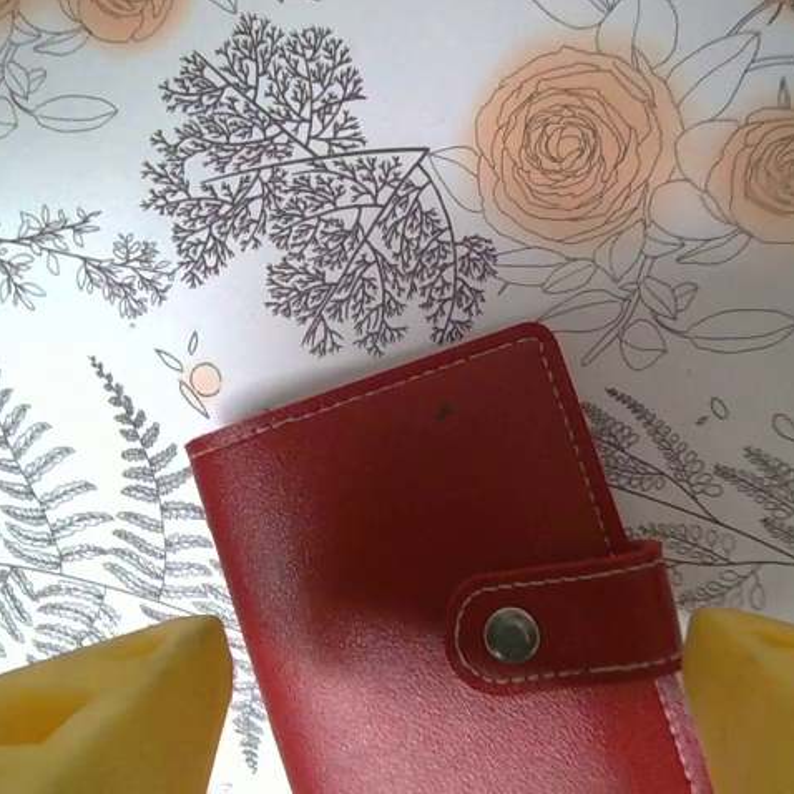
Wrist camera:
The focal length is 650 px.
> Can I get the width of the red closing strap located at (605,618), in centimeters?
2.0 centimeters
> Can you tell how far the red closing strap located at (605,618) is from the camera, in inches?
4.1 inches
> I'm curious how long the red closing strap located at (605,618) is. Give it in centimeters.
3.8 centimeters
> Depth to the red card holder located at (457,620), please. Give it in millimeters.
110 millimeters
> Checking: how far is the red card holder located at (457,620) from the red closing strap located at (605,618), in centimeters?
2.4 centimeters
